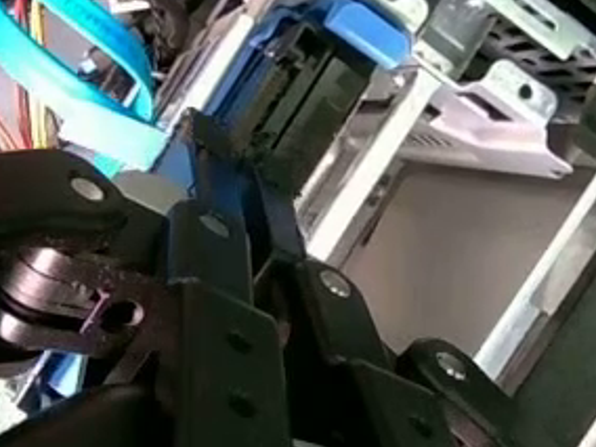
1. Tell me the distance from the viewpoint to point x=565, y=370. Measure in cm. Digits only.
17.9
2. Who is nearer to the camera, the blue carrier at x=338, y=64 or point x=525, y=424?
point x=525, y=424
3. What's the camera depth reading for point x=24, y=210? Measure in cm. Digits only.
9.8
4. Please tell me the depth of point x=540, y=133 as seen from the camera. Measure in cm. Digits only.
19.1
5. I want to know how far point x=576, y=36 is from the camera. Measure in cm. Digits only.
17.7
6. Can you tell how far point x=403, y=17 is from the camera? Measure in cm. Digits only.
17.8
